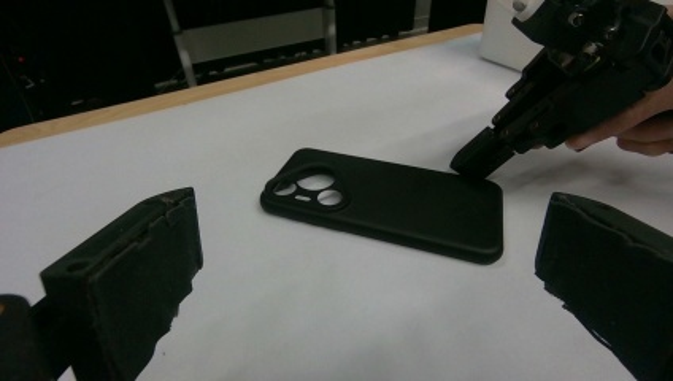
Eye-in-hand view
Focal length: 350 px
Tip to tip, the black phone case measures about 16 centimeters.
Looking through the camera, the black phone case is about 23 centimeters away.
